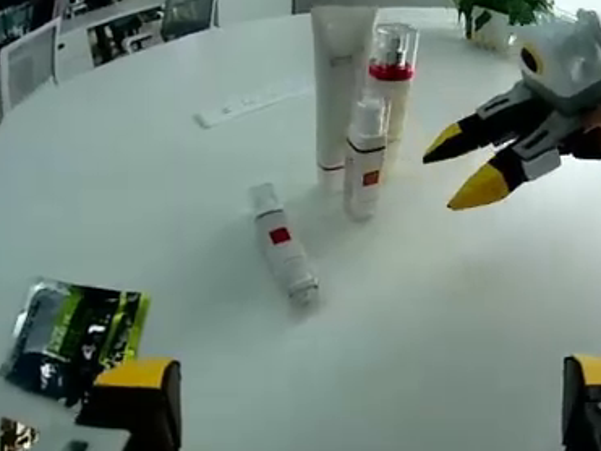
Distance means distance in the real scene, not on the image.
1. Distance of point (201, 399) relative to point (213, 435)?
0.027 metres
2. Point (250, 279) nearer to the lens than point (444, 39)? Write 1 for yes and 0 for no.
1
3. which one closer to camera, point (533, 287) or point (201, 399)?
Point (201, 399)
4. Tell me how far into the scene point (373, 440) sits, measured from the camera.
0.188 metres
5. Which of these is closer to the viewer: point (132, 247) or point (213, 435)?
Point (213, 435)
